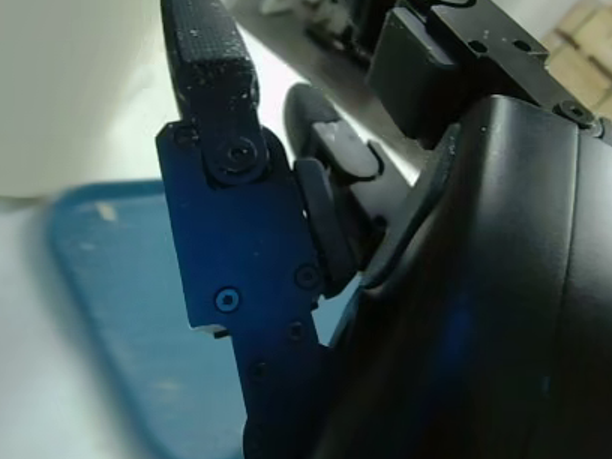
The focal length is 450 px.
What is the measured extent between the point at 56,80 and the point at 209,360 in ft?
0.48

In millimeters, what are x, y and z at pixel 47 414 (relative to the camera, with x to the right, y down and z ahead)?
(-102, 73, 191)

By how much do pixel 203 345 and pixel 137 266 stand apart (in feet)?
0.18

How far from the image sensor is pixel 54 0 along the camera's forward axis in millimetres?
163

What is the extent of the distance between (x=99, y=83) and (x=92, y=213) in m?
0.08

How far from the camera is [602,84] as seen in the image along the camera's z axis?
2.74 metres

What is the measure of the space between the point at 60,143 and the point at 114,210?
58mm

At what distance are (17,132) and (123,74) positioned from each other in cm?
5.1

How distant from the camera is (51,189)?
23.1cm

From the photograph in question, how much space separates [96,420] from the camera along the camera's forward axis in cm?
19.9

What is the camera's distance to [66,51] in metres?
0.18

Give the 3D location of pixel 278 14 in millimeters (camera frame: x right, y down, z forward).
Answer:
(-205, -1587, 3246)

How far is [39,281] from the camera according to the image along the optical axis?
21.7 centimetres

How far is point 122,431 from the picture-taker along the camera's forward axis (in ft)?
0.66

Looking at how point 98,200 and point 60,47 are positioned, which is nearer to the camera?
point 60,47

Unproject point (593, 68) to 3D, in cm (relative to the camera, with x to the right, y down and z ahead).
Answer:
(186.0, -104.2, 271.4)

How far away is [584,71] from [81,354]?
334.6cm

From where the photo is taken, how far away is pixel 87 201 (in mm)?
253

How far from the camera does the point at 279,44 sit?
287.5cm
